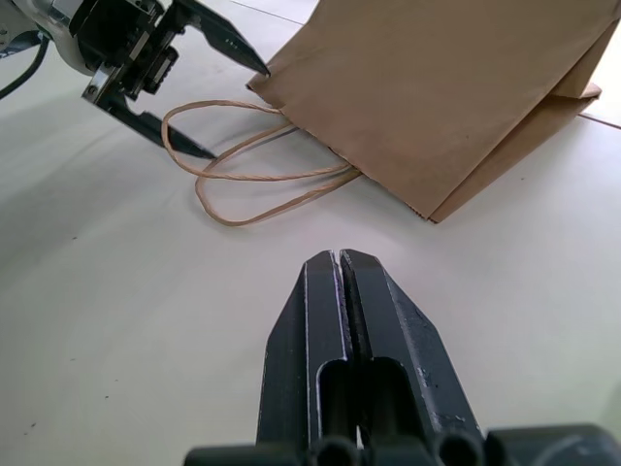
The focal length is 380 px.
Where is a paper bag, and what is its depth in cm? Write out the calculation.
Location: (432, 94)
Edges: (281, 110), (579, 110)
Apparent span = 579 - 281 = 298 px
Physical span ≈ 19.3 cm
Distance = focal length × physical span / apparent span = 380 × 19.3 / 298 = 24.6 cm
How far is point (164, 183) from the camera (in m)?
0.259
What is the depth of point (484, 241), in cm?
19.2
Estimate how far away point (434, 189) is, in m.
0.206
